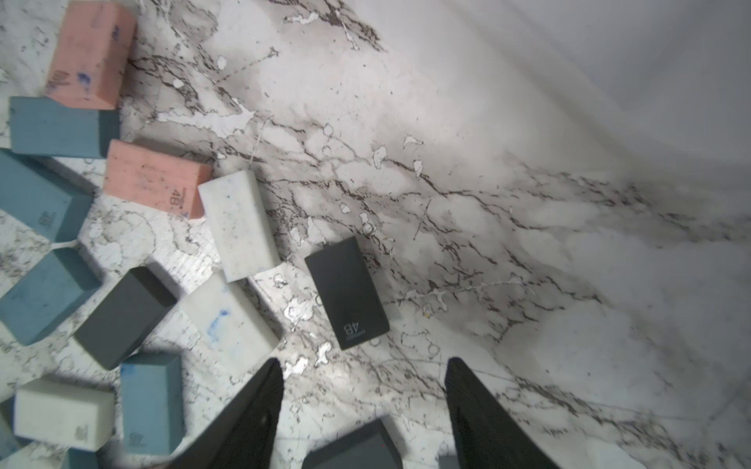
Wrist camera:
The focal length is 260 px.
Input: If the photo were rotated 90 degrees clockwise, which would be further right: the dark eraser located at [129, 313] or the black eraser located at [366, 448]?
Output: The dark eraser
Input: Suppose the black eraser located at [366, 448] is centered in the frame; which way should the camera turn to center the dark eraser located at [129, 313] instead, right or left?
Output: Left
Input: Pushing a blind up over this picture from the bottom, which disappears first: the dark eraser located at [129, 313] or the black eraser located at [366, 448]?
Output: The black eraser
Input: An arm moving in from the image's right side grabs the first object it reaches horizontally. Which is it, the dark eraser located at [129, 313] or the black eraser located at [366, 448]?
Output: The black eraser
